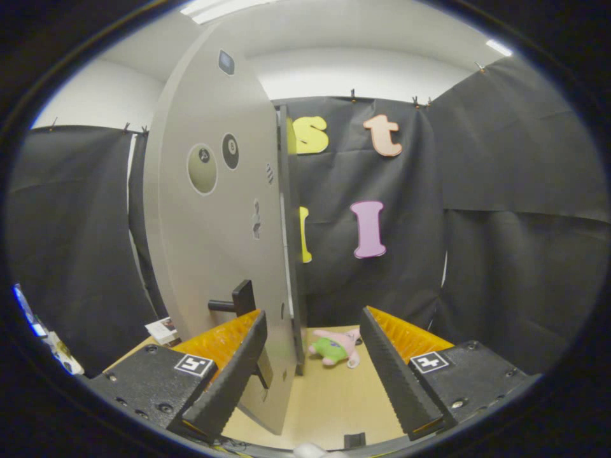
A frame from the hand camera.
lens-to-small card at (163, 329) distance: 629 mm
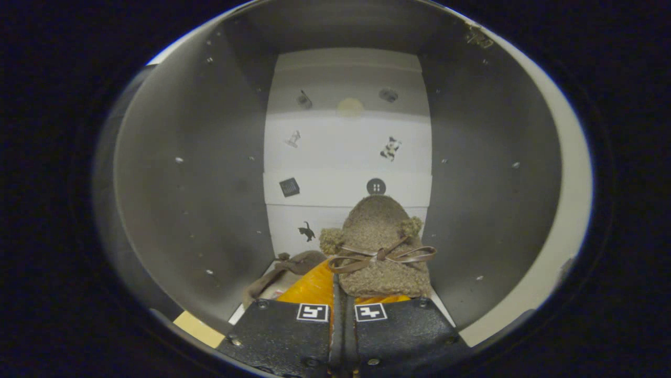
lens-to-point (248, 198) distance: 280 mm
